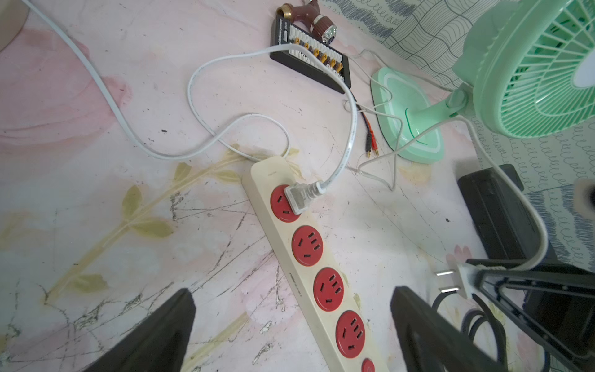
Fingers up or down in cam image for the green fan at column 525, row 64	Up
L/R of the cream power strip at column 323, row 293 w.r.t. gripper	Right
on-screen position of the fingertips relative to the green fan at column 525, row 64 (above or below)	Below
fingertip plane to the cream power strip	7 centimeters
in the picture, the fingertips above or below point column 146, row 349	Above
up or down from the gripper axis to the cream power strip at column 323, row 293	Down
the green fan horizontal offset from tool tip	Right 26 centimeters
